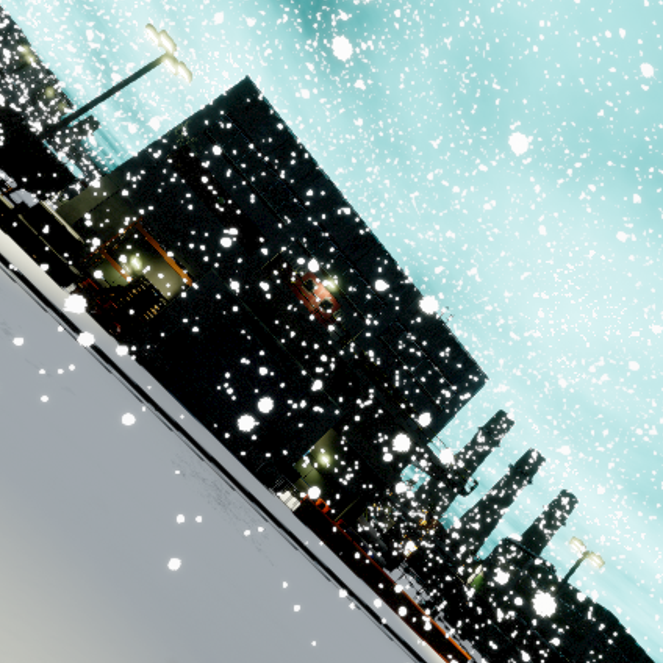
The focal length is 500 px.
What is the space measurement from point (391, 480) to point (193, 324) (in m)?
16.6

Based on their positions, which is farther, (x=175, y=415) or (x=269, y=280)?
(x=269, y=280)

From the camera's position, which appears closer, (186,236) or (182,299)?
(182,299)

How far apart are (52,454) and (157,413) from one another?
30.8 ft

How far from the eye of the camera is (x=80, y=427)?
424 inches

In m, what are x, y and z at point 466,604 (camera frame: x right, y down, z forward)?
(19.78, 39.60, 69.20)

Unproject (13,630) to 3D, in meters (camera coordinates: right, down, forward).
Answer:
(-2.81, 2.69, 4.81)

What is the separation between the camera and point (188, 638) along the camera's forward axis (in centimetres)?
713

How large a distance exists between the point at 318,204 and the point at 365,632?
24068 millimetres

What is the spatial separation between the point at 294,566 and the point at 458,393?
21.0m

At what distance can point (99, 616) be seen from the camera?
598 cm

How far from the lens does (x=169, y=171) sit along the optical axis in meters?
30.6

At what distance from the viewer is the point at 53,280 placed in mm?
21630

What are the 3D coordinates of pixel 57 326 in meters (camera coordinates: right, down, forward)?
(-8.33, -0.14, 16.79)

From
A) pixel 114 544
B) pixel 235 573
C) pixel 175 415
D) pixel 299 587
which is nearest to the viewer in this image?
pixel 114 544

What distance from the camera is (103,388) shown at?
49.5ft

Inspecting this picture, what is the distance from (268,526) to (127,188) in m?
21.2

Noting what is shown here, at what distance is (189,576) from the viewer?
894 centimetres

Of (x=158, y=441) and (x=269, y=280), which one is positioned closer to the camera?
(x=158, y=441)

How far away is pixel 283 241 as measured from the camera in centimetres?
3174

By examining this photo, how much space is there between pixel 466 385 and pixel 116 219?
23.6 metres

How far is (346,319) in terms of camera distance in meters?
32.7

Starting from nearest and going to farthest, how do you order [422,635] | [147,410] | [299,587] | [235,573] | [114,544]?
1. [114,544]
2. [235,573]
3. [299,587]
4. [147,410]
5. [422,635]
